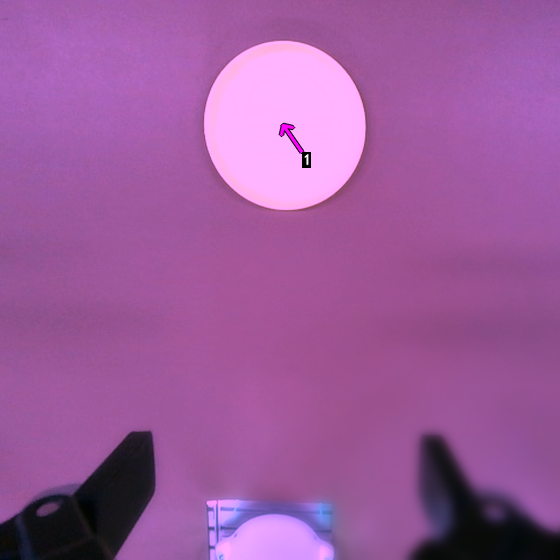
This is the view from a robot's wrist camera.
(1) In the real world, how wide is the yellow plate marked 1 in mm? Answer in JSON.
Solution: {"result_mm": 187}
